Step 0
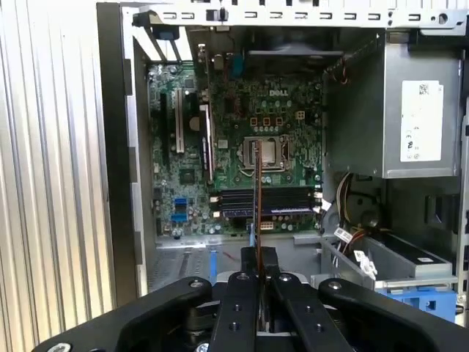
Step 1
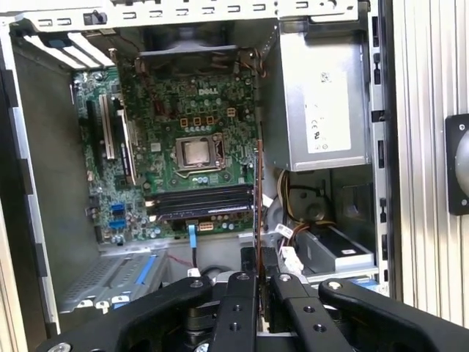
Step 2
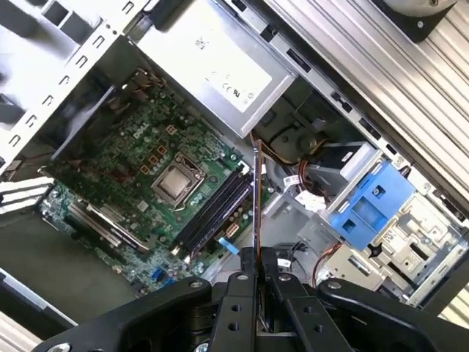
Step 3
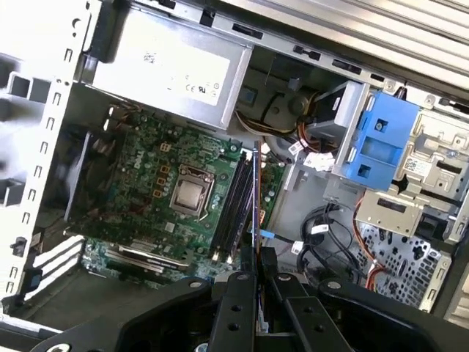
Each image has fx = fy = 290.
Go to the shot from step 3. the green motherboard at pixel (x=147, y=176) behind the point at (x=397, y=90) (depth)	16 centimetres
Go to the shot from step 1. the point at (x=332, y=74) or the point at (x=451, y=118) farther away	the point at (x=451, y=118)
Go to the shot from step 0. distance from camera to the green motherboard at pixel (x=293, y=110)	42 centimetres
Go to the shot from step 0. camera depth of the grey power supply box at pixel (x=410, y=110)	28 centimetres
